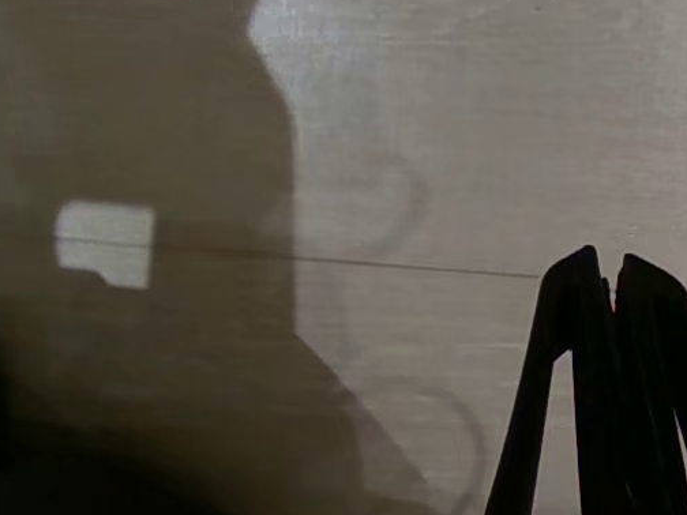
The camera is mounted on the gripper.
From the look of it, the spot at (168,432) is 21.0 in from the camera.
Between the spot at (390,47) and the spot at (130,399), the object deeper in the scene is the spot at (130,399).
Looking through the camera, the spot at (228,96) is about 18.6 in away.
From the look of it, the spot at (594,42) is 16.7 in from the camera.
Along the camera's viewing axis, the spot at (488,190) is 18.0 in out.
The distance of the spot at (488,190) from the spot at (130,399) is about 9.3 in.
The spot at (445,87) appears at a camera distance of 17.6 in.
